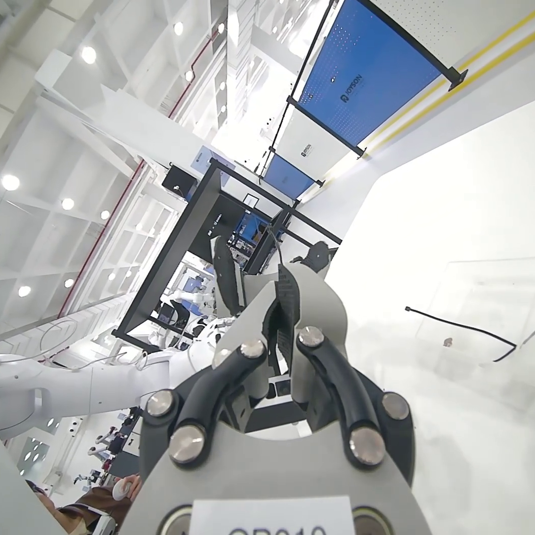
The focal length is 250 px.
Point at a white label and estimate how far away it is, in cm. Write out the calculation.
Position in the image: (304, 515)
Opposite edges: (192, 515), (351, 515)
Size in pixels = 351 - 192 = 159 px
Physical size ≈ 3.1 cm
Distance = focal length * physical size / size in pixels = 250 * 3.1 / 159 = 4.9 cm
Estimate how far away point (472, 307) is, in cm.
26.2
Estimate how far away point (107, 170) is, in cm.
400.9
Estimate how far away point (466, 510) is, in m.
0.17
